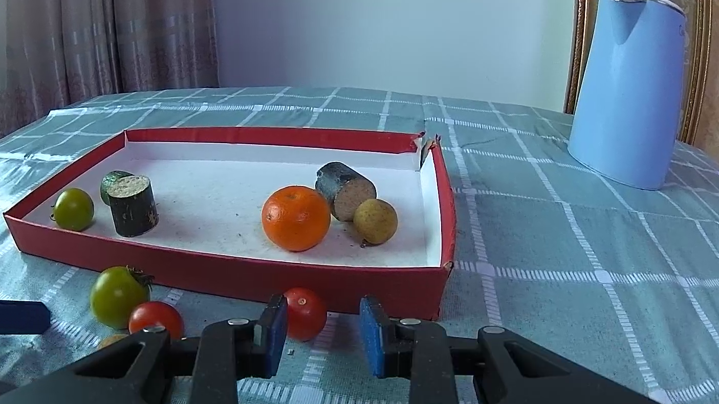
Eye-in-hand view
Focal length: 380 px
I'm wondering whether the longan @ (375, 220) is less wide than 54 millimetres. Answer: Yes.
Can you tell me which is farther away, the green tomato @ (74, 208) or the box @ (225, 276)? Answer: The green tomato.
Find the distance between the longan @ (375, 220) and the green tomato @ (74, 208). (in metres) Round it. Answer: It's about 0.22 metres.
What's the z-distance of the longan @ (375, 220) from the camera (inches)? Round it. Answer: The depth is 9 inches.
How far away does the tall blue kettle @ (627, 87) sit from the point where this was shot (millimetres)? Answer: Maybe 312 millimetres.
